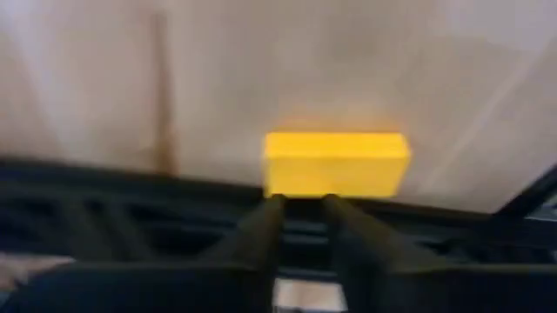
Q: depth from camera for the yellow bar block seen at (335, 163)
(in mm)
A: It's 118 mm away.
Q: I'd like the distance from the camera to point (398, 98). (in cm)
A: Roughly 12.5 cm.
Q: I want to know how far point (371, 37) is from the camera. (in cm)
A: The camera is 10.5 cm from point (371, 37).
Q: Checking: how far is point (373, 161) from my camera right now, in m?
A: Around 0.118 m.
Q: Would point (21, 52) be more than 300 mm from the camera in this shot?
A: No.
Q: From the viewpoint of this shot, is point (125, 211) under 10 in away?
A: Yes.
